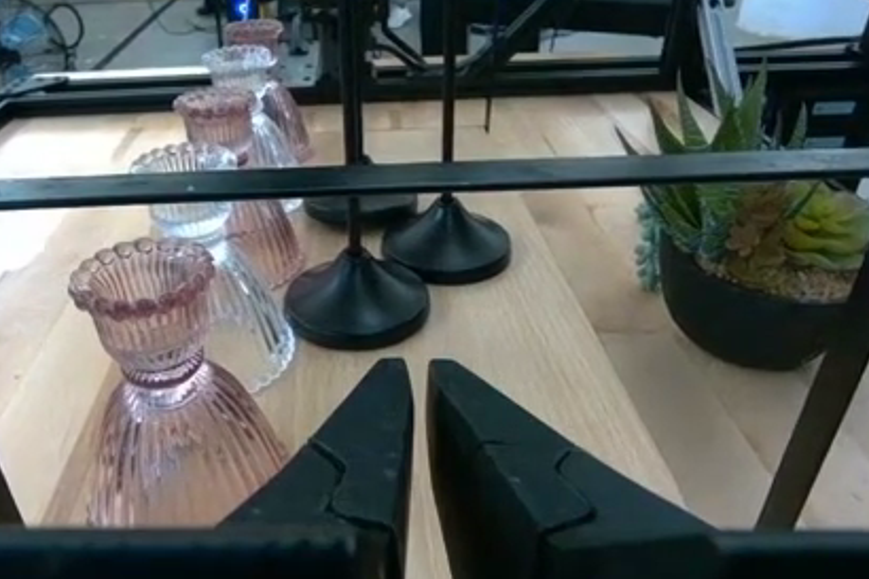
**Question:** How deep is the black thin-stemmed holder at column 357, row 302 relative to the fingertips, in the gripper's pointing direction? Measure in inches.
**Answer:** 10 inches

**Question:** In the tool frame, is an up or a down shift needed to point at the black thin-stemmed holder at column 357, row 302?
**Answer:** down

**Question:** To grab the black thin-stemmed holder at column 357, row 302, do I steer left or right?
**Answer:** left

